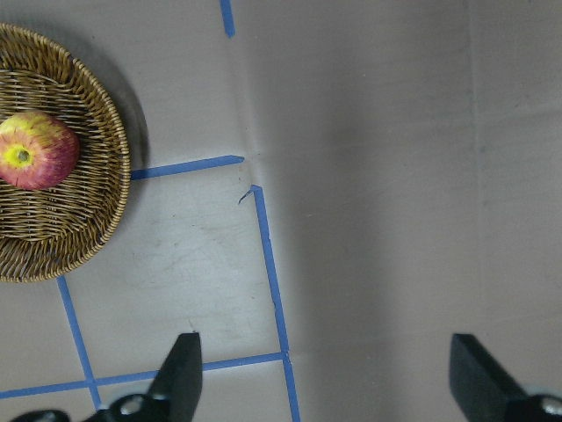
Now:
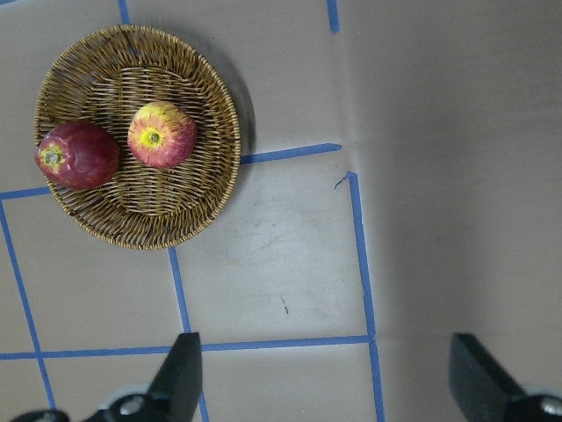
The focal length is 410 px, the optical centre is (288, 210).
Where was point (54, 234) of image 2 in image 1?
out of view
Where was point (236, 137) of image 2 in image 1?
[124, 152]
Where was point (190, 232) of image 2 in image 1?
[77, 259]
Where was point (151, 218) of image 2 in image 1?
[32, 244]
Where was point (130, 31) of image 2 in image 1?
out of view
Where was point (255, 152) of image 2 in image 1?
[149, 166]
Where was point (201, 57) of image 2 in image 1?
[76, 61]
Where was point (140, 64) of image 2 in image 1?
[5, 66]
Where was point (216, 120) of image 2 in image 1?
[102, 132]
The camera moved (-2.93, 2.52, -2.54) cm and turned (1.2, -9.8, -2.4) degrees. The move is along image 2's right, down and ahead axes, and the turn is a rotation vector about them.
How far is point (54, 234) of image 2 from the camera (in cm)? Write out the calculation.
In image 1: out of view, so can't triangulate
Estimated depth ≈ 53.5 cm
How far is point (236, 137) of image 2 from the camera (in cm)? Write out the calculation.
In image 1: (124, 152)
Lens distortion: small
With the camera's turn undone = (124, 152) rotated by (-1.2, 9.8, 2.4) degrees = (203, 158)
Parallax in x = 203 − 236 = -33 px
Pixels from centre = 203 − 288 = -85 px
Depth = (focal length × move right − pixels from centre × move ahead) ÷ parallax = (410 × (-2.93) − (-85) × (-2.54)) ÷ (-33) = (-1201.3 − 215.9) ÷ (-33) = -1417.2 ÷ (-33) = 42.9 cm
